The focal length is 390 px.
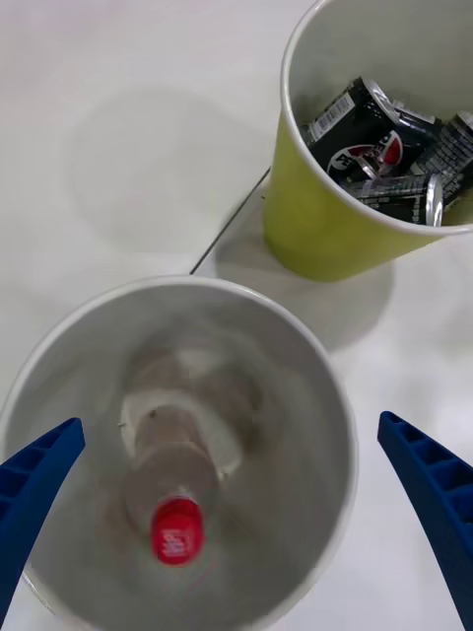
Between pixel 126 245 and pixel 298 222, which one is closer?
pixel 298 222

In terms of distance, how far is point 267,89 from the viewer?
524mm

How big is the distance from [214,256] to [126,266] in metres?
0.11

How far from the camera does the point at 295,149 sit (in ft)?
0.81

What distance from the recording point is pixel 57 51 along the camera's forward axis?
491 mm

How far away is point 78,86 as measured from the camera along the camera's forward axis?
19.15 inches

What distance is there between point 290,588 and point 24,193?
476mm

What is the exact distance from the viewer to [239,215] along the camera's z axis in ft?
1.61

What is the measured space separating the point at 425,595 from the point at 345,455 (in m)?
0.34

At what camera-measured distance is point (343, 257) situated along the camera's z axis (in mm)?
340

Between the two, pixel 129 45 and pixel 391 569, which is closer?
pixel 391 569

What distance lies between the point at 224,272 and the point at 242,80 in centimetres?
27.0

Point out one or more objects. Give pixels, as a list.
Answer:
- plastic bottle [175, 492]

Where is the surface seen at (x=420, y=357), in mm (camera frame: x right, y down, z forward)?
(234, 50, 486)

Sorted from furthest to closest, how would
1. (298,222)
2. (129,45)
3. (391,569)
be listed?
(129,45), (391,569), (298,222)

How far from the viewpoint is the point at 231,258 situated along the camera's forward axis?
1.583 feet

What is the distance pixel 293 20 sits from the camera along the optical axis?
1.805ft

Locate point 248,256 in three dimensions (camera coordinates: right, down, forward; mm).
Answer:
(17, -76, 485)
